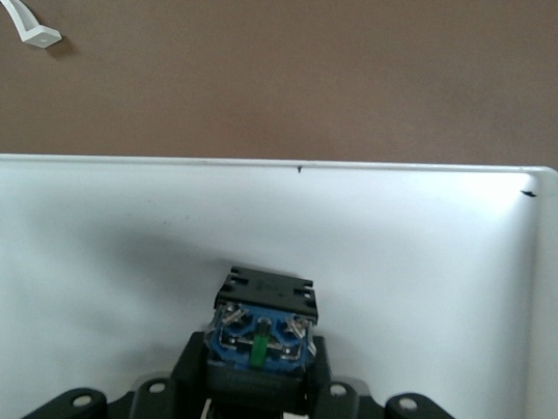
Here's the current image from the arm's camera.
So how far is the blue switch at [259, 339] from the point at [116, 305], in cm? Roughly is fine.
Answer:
The distance is about 8 cm.
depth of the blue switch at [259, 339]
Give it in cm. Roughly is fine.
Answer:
The blue switch at [259, 339] sits about 13 cm away.
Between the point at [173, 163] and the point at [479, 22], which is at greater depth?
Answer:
The more distant is the point at [479, 22].
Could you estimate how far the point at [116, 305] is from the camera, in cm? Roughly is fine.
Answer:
The depth is 18 cm.
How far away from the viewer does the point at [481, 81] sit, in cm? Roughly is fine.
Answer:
About 35 cm.
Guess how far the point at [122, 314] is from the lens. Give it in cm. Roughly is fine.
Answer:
Close to 18 cm.
